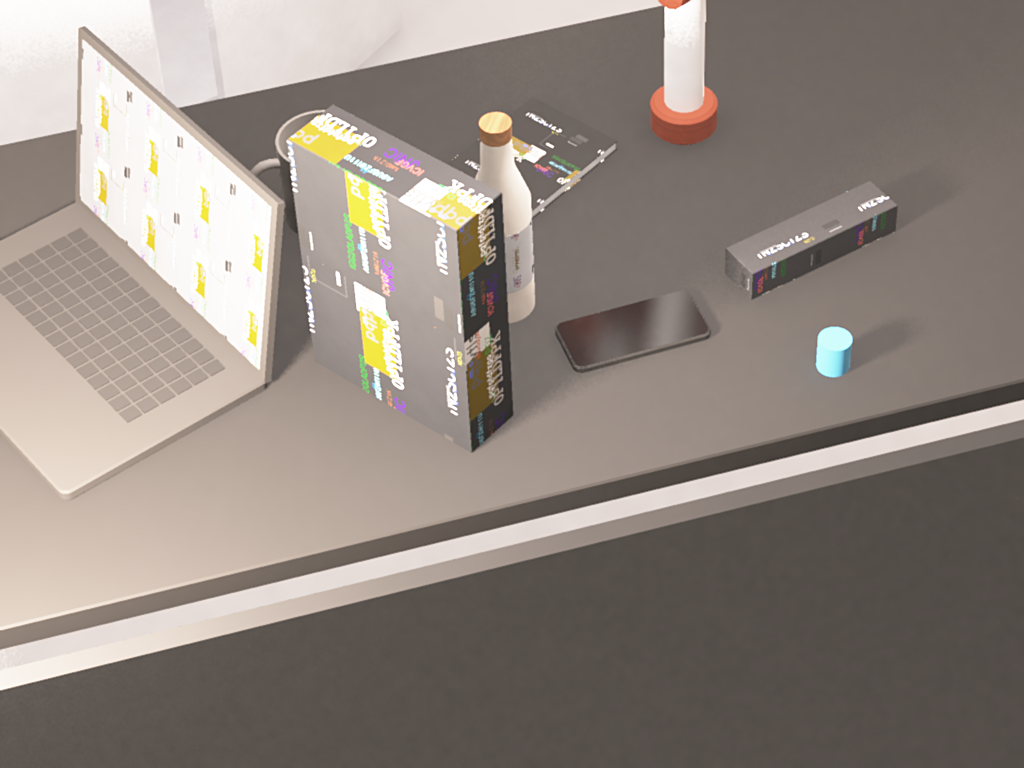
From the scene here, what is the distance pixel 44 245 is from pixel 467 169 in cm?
43.8

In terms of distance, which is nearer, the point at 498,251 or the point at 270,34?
the point at 498,251

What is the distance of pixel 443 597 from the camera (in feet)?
7.357

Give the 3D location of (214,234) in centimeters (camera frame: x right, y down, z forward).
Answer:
(-28.2, -14.2, 255.1)

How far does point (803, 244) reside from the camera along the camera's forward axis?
2.642 meters

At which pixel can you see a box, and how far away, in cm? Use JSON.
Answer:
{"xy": [404, 276], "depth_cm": 240.7}

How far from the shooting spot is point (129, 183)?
104.49 inches

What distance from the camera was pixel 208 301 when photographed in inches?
102.54

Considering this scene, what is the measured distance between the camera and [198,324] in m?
2.628

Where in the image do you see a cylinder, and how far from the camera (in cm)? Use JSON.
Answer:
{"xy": [834, 351], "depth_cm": 254.0}

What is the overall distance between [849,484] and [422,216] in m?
0.434

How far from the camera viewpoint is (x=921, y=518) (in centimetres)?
235.5

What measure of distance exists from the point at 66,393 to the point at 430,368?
0.365 metres

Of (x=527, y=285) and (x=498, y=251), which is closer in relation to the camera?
(x=498, y=251)

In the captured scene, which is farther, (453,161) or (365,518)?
(453,161)

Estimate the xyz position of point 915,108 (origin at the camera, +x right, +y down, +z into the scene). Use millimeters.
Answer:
(426, -291, 2836)

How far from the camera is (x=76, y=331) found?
8.615 feet

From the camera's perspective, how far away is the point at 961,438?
231.9cm

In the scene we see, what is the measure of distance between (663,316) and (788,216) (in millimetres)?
200
